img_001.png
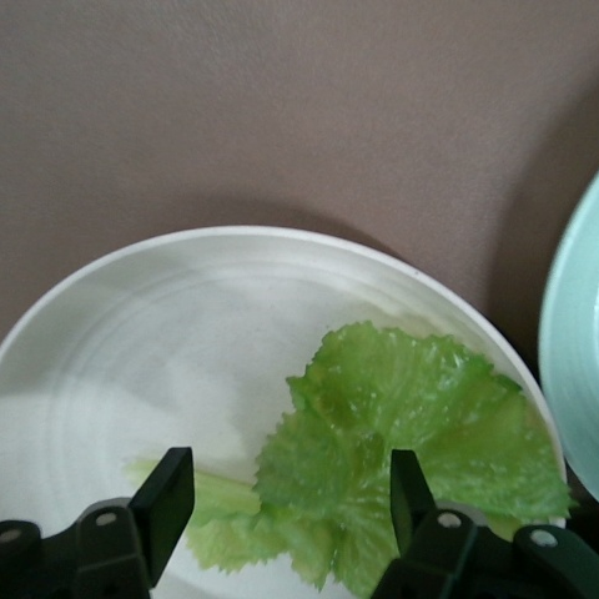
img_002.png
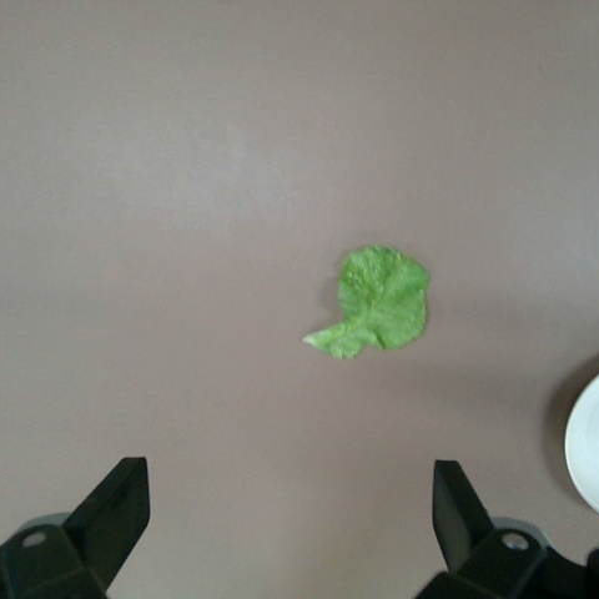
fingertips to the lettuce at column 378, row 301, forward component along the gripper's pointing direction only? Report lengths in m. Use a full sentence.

In the gripper's forward direction, the gap from the tips to the lettuce at column 378, row 301 measures 0.438 m.

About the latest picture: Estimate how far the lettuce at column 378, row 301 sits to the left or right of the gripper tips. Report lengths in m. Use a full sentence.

The horizontal offset in the image from the tool tip to the lettuce at column 378, row 301 is 0.081 m right.

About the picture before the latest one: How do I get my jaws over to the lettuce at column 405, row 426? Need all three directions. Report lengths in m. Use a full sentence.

In gripper coordinates, the offset from the fingertips to the lettuce at column 405, row 426 is 0.040 m right, 0.019 m up and 0.008 m forward.

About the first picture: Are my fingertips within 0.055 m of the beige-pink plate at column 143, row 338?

nope

